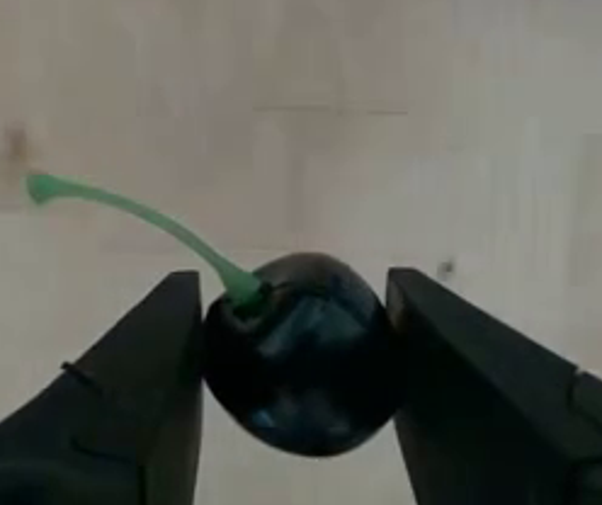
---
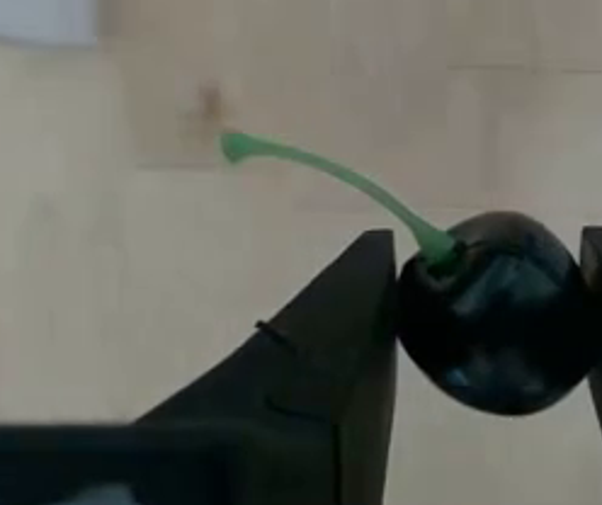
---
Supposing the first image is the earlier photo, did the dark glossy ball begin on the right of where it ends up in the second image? No
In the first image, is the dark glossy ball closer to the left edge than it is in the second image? Yes
